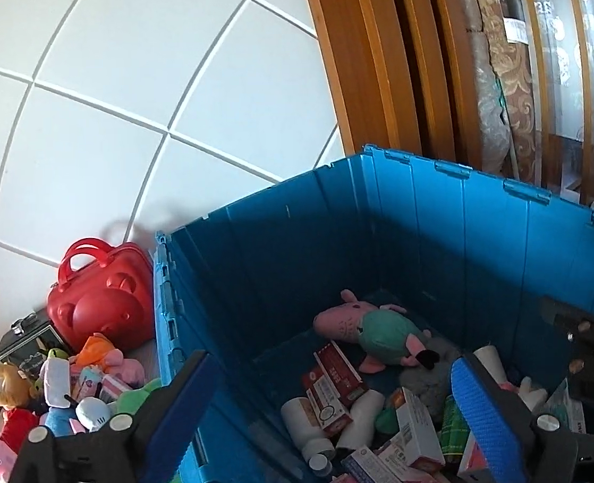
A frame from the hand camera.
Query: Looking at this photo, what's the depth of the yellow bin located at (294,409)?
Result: I can't spot any yellow bin.
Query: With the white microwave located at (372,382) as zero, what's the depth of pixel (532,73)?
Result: I can't see the white microwave here.
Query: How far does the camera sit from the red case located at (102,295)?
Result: About 64.0 cm
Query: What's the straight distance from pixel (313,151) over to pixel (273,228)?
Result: About 43.3 cm
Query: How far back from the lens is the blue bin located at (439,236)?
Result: About 45.5 cm
